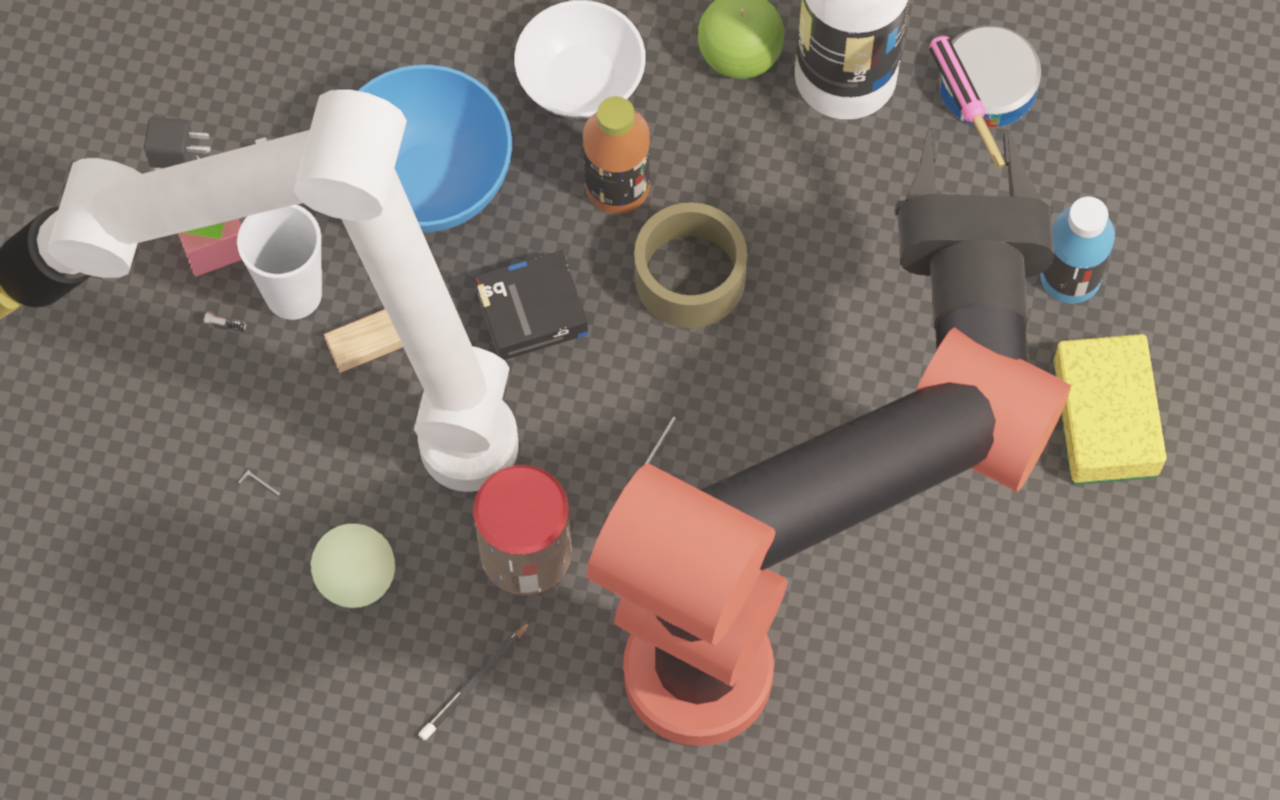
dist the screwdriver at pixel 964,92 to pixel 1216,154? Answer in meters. 0.31
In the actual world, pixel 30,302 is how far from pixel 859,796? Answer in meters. 0.75
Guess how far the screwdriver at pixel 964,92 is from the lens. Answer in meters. 2.49
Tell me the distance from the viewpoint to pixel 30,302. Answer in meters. 2.41
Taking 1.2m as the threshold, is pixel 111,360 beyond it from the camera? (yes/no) Yes
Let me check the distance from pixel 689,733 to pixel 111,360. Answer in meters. 0.58
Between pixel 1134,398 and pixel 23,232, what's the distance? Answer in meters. 0.90
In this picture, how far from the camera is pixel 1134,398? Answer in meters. 2.57
